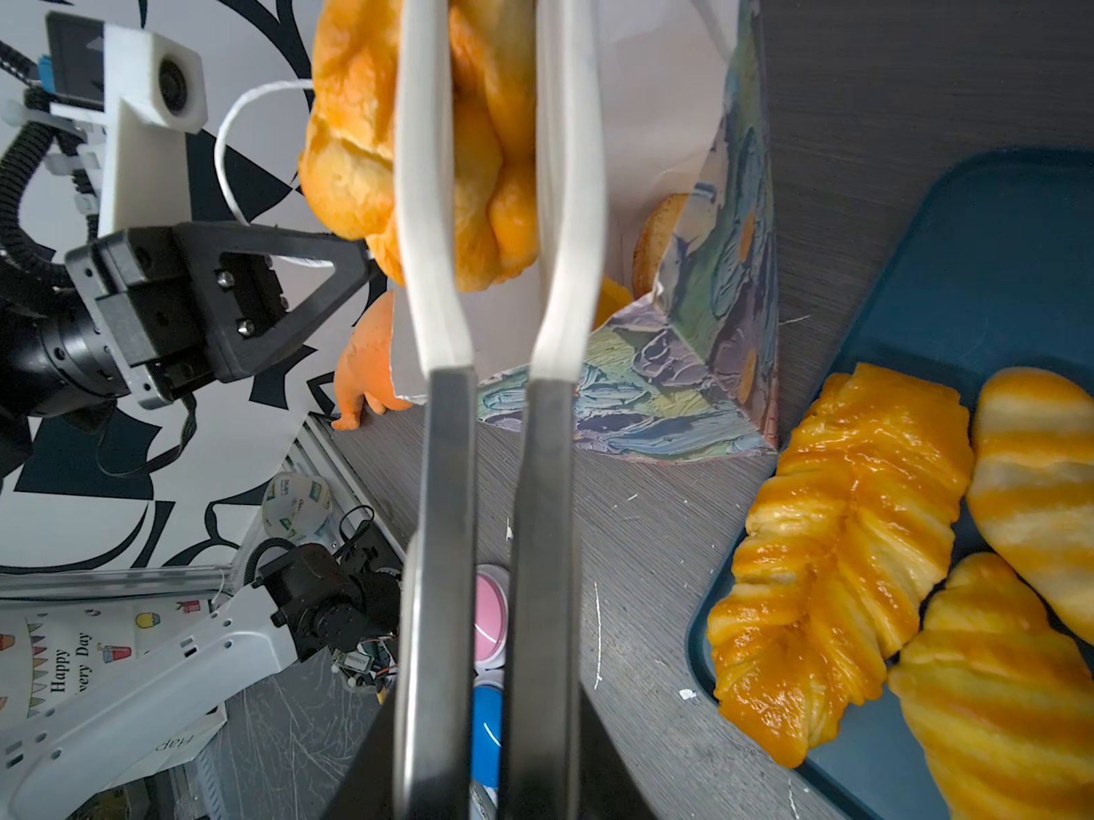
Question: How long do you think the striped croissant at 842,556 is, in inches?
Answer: 8.6 inches

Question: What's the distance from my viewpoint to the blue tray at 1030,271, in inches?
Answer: 10.5 inches

